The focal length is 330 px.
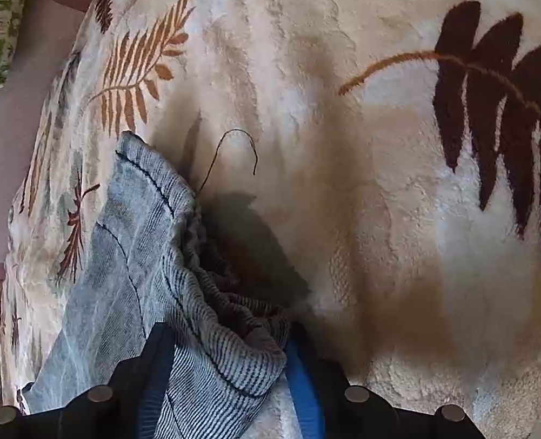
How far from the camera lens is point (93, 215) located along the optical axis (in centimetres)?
24.4

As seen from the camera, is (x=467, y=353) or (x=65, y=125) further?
(x=65, y=125)

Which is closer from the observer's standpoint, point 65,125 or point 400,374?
point 400,374

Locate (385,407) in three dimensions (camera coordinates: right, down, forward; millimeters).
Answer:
(30, 46, 70)

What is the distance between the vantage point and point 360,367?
0.321 ft

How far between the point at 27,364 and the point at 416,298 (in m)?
0.548

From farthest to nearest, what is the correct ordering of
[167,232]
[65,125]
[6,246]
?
[6,246] > [65,125] > [167,232]

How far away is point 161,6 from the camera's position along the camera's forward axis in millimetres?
236

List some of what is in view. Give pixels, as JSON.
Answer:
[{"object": "loose dark thread", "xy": [236, 129]}]

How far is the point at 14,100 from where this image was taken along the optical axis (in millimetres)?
466

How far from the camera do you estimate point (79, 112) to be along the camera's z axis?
310 millimetres

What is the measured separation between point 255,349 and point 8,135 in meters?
0.682

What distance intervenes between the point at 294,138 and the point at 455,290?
0.076 metres

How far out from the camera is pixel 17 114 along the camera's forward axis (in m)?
0.482

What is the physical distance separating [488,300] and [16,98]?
709mm

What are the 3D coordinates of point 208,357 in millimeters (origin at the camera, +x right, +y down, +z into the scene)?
(-20, 45, 101)

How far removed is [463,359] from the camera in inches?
3.18

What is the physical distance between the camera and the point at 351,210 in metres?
0.106
